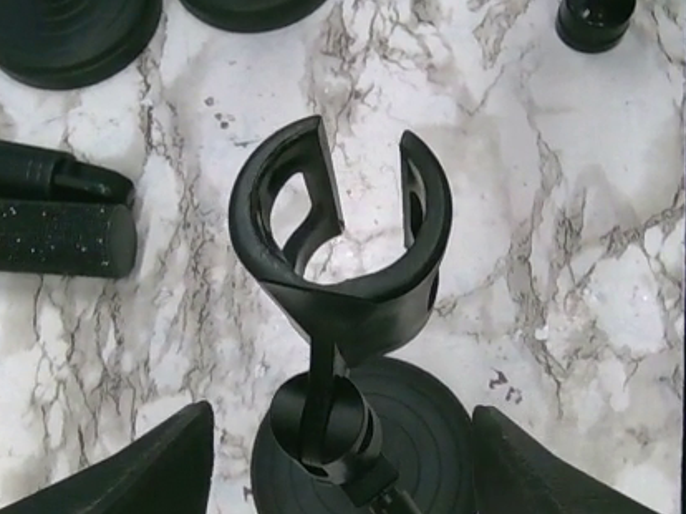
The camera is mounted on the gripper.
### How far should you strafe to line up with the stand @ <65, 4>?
left by 0.173 m

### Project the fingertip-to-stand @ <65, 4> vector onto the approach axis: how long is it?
0.313 m

